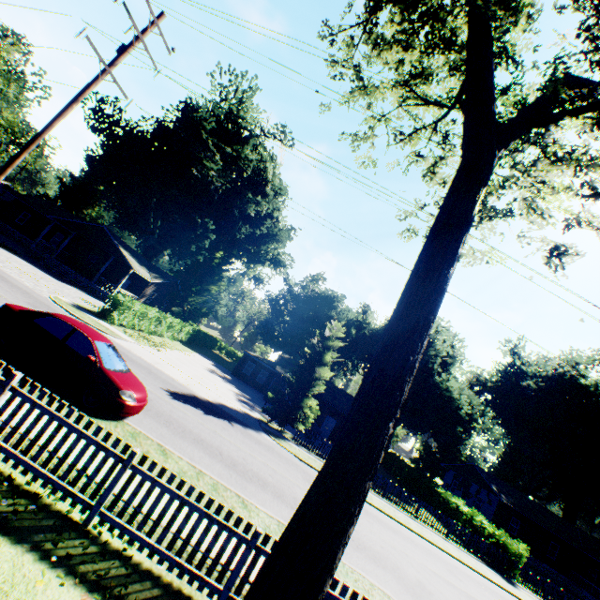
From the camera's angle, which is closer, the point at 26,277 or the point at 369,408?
the point at 369,408

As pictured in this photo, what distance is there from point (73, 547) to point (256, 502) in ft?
18.9

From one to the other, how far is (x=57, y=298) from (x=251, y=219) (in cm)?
3223

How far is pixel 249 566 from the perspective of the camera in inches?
197

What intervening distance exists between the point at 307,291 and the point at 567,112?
5771 centimetres

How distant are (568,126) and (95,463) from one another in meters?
18.0

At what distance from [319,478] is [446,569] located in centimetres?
1637

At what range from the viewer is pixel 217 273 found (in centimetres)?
4684

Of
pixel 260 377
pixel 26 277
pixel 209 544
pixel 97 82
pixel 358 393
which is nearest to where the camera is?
pixel 358 393

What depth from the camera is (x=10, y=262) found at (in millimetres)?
21750

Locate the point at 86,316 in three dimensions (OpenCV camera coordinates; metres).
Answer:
(-13.73, 1.06, 19.31)

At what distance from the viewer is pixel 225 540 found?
199 inches

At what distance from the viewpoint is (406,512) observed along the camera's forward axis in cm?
2114

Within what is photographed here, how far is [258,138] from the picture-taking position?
38.2 meters

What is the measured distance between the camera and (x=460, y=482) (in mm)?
40500

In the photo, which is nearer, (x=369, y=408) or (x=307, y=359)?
(x=369, y=408)

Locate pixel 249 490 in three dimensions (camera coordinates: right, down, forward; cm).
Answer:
(-162, 615, 967)

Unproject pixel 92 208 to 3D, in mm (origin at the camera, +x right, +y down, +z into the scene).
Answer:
(-36145, -15910, 52219)

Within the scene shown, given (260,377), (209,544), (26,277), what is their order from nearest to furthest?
(209,544) < (26,277) < (260,377)

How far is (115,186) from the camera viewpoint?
41.8 metres

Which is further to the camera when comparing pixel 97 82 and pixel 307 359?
pixel 307 359

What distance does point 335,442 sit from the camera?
12.1 ft

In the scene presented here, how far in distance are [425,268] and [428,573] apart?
569 inches
